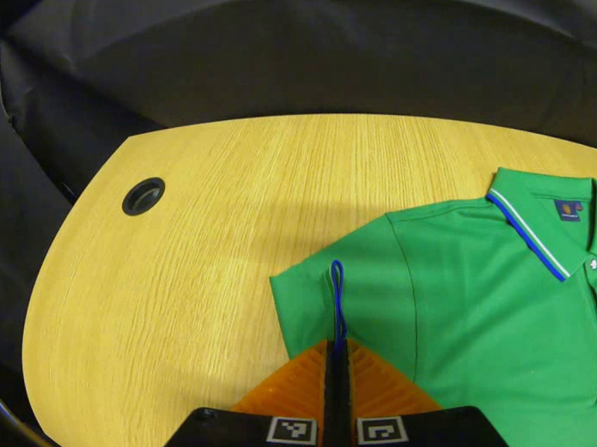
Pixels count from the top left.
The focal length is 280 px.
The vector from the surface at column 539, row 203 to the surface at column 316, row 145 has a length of 23 cm.
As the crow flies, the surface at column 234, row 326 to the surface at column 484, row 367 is 16 cm.
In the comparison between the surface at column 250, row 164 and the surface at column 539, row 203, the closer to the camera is the surface at column 539, row 203.
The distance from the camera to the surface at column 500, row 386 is 10 cm.
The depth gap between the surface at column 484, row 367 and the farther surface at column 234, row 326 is 5 cm.
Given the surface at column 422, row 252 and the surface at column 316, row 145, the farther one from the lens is the surface at column 316, row 145.
